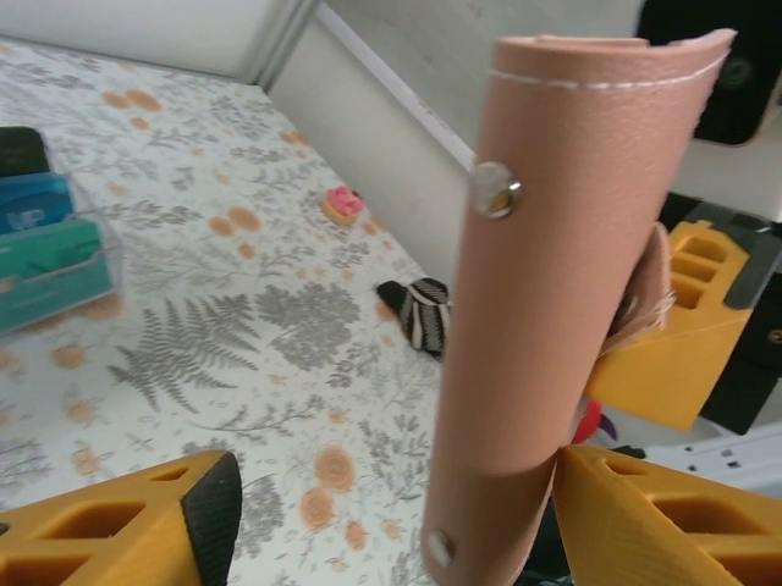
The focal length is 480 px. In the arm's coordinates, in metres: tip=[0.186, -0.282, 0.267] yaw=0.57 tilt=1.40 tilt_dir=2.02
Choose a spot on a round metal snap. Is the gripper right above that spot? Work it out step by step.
Round metal snap: pixel (495, 189)
Where the gripper would land: (395, 472)
Error right in the image: about -0.026 m, ignoring height (the point only appears right of the landing spot because of the viewpoint)
Error up in the image: about 0.000 m
Image right, in the arm's axes = (cos(yaw), sin(yaw)) = (cos(0.57), sin(0.57)) = (0.842, 0.540)
Image up, in the arm's axes = (-sin(yaw), cos(yaw)) = (-0.540, 0.842)
Move = error right * image right + error up * image up = -0.026 * (0.842, 0.540) + 0.000 * (-0.540, 0.842) = (-0.022, -0.014) m
New position = tip + move = (0.186, -0.282) + (-0.022, -0.014) = (0.164, -0.296) m
Length of the move = sqrt((-0.022)^2 + (-0.014)^2) = 0.026 m
Lined up (within 0.02 m)? 0.026 >= 0.02, so no
